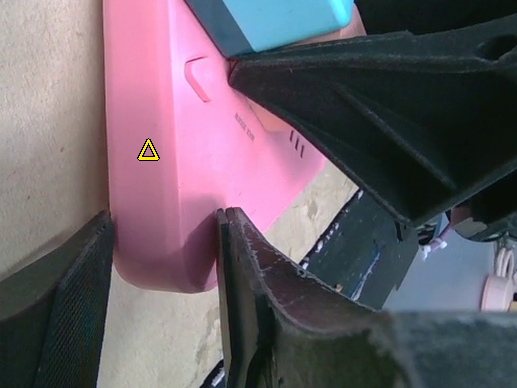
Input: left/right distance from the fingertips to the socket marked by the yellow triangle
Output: 0.3 inches left.
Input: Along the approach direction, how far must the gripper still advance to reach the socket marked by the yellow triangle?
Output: 0.4 inches.
